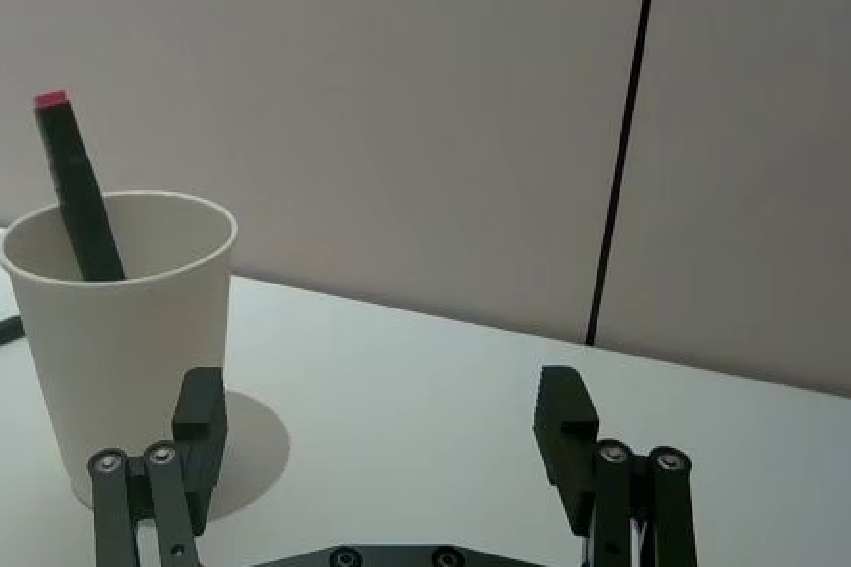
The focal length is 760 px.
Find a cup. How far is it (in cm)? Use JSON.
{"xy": [114, 346], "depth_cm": 25.6}
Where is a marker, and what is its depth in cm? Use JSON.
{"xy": [81, 200], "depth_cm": 30.0}
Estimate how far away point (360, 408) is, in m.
0.37
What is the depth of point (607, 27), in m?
0.37
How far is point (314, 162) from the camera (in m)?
0.46
